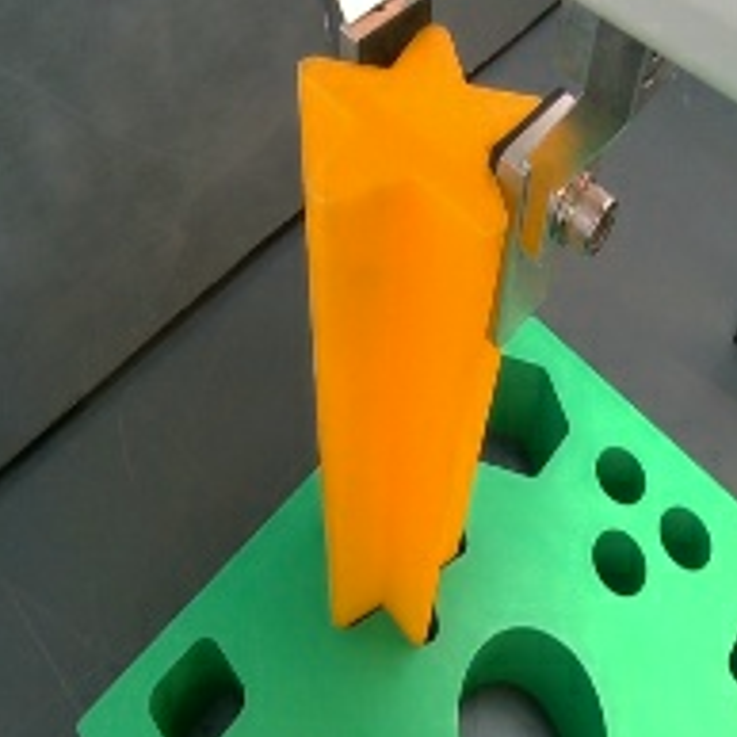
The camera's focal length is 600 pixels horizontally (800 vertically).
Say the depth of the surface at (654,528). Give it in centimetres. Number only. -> 24.2
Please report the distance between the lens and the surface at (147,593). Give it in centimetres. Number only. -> 27.9
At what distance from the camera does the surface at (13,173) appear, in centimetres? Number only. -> 30.3
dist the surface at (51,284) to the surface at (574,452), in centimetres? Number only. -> 26.6
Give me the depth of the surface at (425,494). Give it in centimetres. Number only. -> 16.1
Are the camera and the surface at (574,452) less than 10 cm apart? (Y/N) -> N
